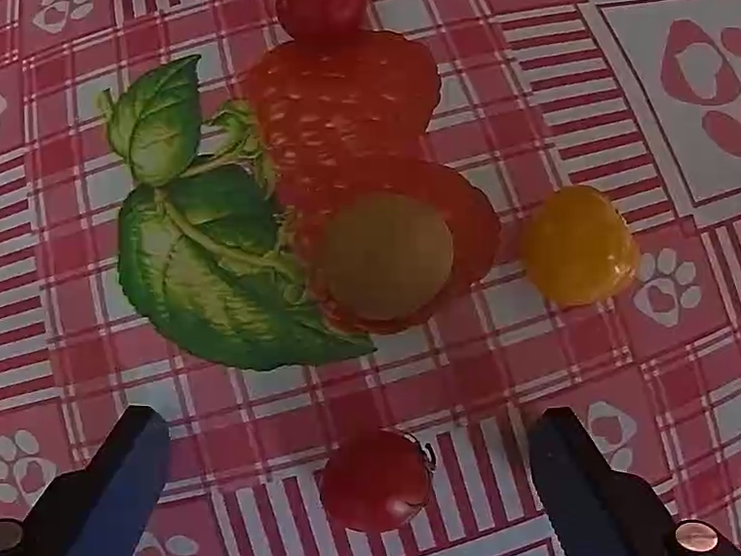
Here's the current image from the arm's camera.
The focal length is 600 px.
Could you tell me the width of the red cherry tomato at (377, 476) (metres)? About 0.02 metres
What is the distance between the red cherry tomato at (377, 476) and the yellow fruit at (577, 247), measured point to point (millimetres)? About 58 millimetres
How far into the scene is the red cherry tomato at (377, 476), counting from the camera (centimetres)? About 11 centimetres
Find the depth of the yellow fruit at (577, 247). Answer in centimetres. About 11 centimetres
